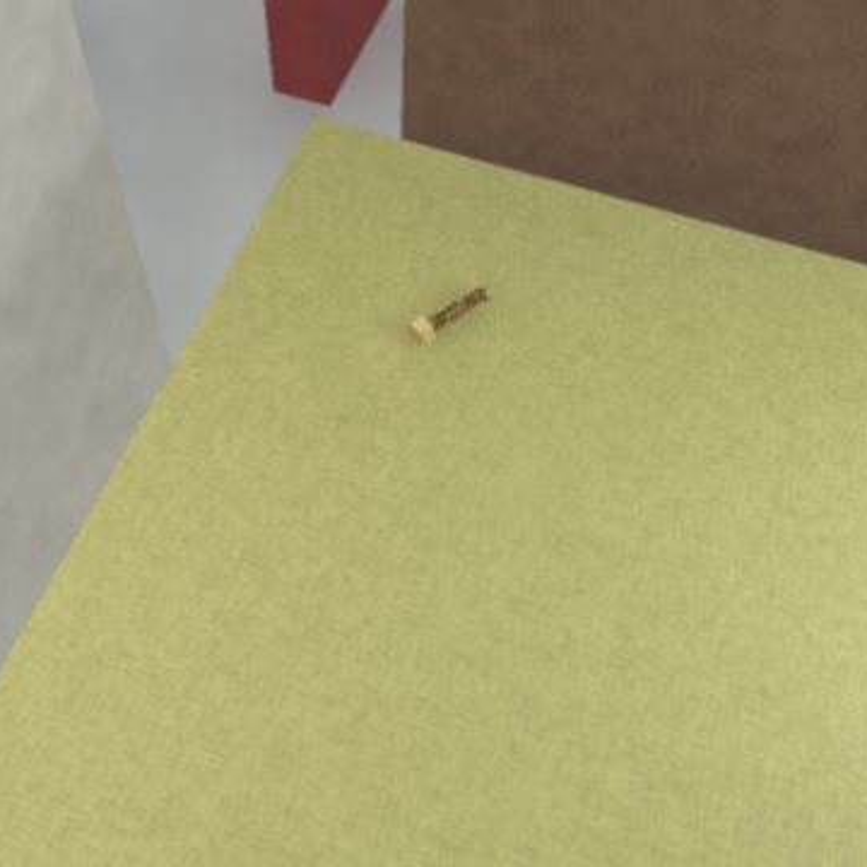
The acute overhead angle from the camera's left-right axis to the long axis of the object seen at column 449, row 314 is 37°.
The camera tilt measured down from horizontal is 60°.
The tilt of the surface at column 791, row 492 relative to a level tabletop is 0°.
